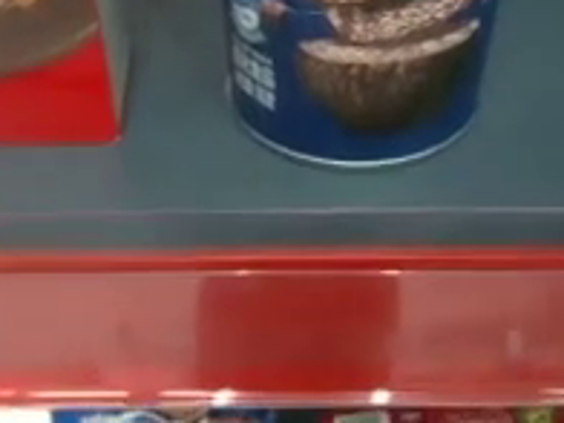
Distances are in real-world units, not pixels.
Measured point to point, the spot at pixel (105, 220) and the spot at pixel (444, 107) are nine centimetres apart.
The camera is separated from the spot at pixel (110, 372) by twenty-three centimetres.
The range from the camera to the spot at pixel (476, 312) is twenty-three centimetres.
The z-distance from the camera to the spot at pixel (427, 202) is twenty-three centimetres.
